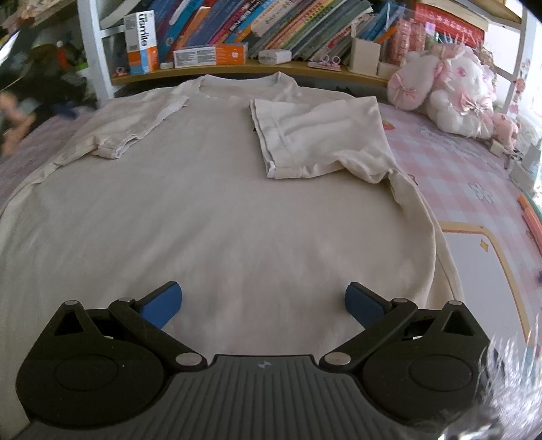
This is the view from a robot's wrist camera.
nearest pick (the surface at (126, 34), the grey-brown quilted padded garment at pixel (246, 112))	can't see any grey-brown quilted padded garment
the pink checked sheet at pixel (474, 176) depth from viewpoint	25 centimetres
